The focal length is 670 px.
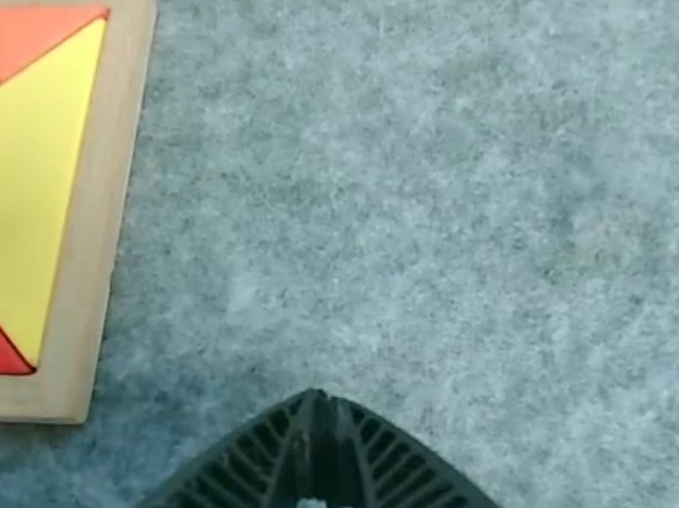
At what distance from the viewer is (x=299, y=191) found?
0.575 ft

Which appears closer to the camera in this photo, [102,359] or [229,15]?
[102,359]

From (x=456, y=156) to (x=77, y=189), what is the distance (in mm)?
96

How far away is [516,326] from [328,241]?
0.166 ft

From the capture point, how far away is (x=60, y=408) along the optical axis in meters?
0.150

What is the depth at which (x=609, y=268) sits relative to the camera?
16.3 centimetres

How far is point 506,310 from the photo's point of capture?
160 mm

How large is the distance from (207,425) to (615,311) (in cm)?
10.0

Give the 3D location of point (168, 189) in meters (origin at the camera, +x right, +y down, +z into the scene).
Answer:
(-0.044, -0.017, 0.178)

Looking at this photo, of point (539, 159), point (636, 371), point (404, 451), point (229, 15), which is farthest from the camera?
point (229, 15)

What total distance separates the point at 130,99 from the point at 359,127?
0.060 m

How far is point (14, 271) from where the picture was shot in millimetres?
162

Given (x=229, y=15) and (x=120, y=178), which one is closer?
(x=120, y=178)

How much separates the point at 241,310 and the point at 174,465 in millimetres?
39

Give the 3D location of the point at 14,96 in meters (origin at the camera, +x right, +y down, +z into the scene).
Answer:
(-0.083, -0.040, 0.180)

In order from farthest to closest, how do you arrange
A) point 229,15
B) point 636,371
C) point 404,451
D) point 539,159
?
point 229,15
point 539,159
point 636,371
point 404,451

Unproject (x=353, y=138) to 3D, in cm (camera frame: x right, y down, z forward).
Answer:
(0.4, -3.1, 18.0)

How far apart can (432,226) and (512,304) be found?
28mm

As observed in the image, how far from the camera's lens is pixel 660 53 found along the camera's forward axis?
0.606ft

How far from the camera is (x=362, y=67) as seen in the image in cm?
18.9

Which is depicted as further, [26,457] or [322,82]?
[322,82]

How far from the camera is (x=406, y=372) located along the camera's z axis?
0.156 metres

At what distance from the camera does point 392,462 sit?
106 mm
